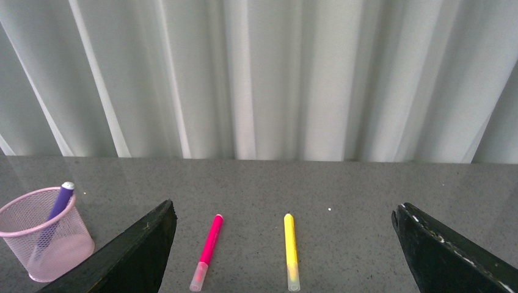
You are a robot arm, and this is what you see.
Question: To tap the cup at <42, 233> on the edge nearest to the gripper, which edge should the gripper aim for, right or left as seen by the camera?
[A] left [B] right
Answer: [B] right

Question: Seen from the camera, does reaching the cup at <42, 233> from its right put the hand between the pink pen at <207, 250> and the cup at <42, 233>?
[A] yes [B] no
Answer: [A] yes

